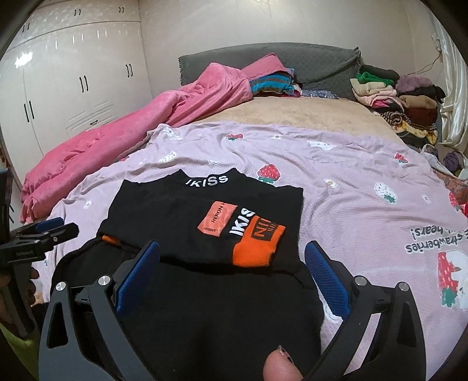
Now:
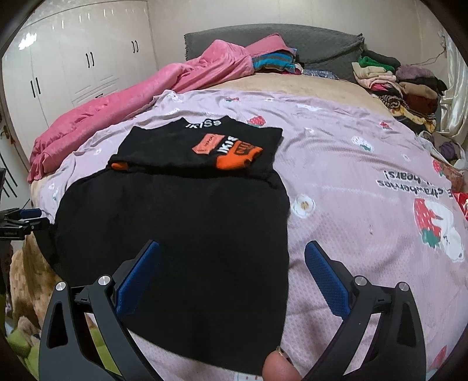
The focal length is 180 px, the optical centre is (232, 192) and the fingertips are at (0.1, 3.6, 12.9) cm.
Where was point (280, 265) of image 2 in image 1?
out of view
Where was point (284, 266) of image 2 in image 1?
out of view
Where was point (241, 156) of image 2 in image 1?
[262, 244]
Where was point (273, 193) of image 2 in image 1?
[305, 301]
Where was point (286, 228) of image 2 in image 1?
[320, 339]
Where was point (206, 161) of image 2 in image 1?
[218, 254]
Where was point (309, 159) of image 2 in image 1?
[336, 231]
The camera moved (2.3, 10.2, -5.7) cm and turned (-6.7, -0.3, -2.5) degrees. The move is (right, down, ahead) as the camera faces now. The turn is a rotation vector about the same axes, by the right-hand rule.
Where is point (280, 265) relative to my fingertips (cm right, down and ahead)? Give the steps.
Match in image 1: out of view, so can't triangulate
Estimated depth ≈ 16.0 cm
Right of the camera ≈ 4.7 cm
Down from the camera ≈ 7.1 cm
From the fingertips = (right, down, depth) - fingertips = (4.7, 7.1, 16.0) - (0.1, 3.6, 12.9) = (4.6, 3.5, 3.1) cm
Is that point where the fingertips would close? no
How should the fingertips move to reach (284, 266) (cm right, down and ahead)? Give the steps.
Match in image 1: out of view, so can't triangulate
Estimated depth ≈ 15.9 cm
Right of the camera ≈ 5.0 cm
Down from the camera ≈ 7.2 cm
From the fingertips = (right, down, depth) - fingertips = (5.0, 7.2, 15.9) - (0.1, 3.6, 12.9) = (4.9, 3.6, 3.0) cm
Is that point where the fingertips would close? no
